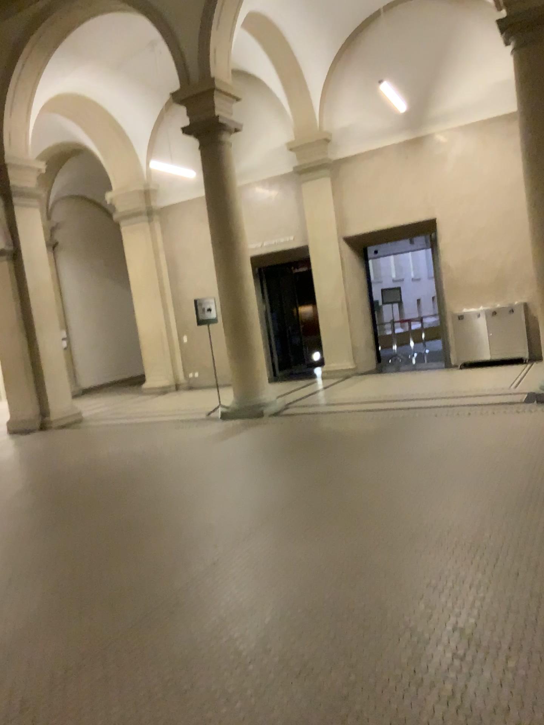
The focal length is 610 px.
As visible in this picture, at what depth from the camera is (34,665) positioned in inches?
106

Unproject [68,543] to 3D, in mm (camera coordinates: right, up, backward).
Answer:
(-1412, -1319, -4223)

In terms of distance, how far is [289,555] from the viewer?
351 cm

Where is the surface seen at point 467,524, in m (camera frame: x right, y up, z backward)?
(1.17, -1.01, -3.60)

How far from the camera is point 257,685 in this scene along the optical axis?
7.66 feet

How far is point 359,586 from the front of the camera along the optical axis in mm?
3016

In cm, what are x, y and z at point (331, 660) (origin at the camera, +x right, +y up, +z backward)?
(24, -122, -243)

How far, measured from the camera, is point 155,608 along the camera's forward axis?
121 inches

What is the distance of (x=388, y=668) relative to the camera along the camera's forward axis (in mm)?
2324

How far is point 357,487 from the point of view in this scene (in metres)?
4.58

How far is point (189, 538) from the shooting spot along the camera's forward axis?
399cm

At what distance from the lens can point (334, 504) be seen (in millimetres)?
4281

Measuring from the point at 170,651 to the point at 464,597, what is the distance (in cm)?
135

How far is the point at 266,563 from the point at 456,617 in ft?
3.79
